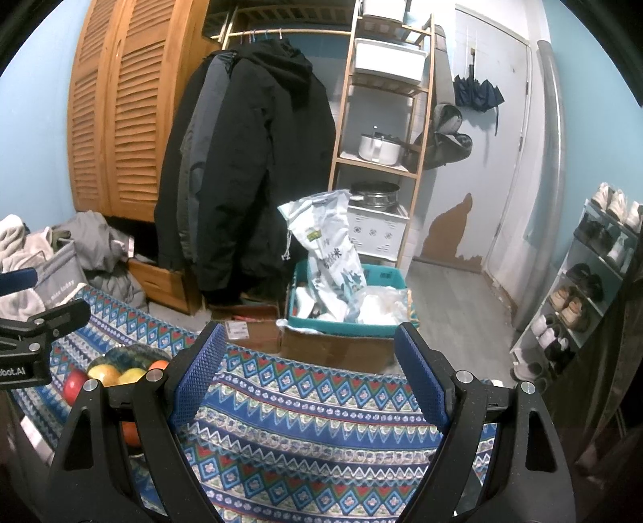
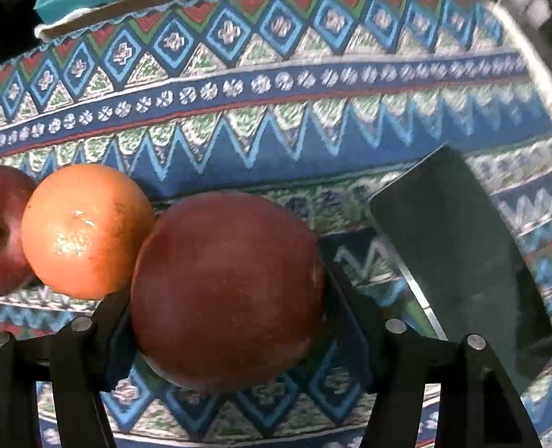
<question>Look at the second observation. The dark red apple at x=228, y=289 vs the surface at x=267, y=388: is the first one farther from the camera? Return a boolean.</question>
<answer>false</answer>
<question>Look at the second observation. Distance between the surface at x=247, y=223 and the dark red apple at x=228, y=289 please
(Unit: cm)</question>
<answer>approx. 2.1 centimetres</answer>
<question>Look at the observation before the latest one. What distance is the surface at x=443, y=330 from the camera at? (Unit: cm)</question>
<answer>approx. 110.4 centimetres</answer>
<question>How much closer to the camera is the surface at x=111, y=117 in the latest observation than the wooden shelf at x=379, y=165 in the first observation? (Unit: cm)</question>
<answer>58.8 centimetres</answer>
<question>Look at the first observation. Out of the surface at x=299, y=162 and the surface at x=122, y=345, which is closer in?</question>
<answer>the surface at x=122, y=345</answer>
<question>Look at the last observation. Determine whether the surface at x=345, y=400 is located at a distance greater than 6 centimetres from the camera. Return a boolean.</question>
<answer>true</answer>
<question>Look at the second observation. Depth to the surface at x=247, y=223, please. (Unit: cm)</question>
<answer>approx. 9.1 centimetres</answer>
